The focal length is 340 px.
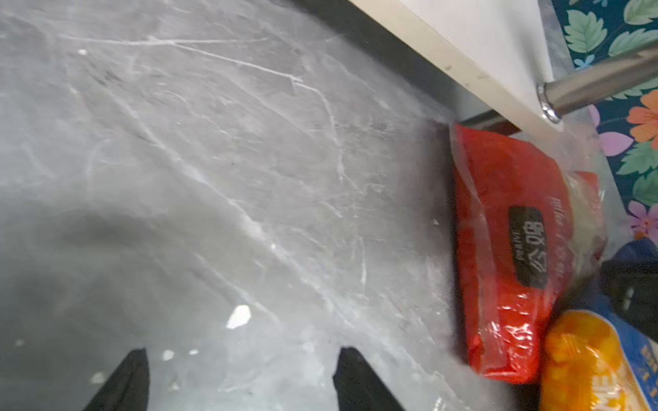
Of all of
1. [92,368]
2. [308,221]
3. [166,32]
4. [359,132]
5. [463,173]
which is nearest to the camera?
[92,368]

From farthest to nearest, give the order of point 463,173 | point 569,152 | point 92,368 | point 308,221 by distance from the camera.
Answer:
point 569,152 > point 463,173 > point 308,221 > point 92,368

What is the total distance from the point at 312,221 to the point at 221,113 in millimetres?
78

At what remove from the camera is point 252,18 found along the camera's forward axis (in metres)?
0.203

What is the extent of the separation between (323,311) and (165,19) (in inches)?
6.78

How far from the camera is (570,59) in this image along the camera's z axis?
63.1 centimetres

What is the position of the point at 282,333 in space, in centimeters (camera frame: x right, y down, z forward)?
(-2.5, 6.0, 17.7)

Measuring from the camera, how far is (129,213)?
13.4cm

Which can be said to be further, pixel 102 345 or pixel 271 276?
pixel 271 276

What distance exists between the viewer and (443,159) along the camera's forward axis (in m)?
0.315

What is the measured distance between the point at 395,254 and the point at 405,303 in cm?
2.9

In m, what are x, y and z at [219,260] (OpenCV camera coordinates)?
(-0.053, 0.025, 0.160)

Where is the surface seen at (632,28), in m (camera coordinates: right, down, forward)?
(0.457, -0.263, 0.644)

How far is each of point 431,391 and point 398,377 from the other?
0.031 metres

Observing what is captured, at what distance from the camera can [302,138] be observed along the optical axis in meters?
0.212

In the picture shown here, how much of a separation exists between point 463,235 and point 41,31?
286 millimetres

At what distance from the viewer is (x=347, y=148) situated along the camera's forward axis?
23.8 cm

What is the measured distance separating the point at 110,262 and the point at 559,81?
1.024 ft

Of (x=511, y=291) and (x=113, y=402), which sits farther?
(x=511, y=291)

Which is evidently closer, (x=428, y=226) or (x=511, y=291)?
(x=511, y=291)

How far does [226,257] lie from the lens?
0.535 ft

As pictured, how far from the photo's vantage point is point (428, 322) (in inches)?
10.09

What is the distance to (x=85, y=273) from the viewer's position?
0.392 feet
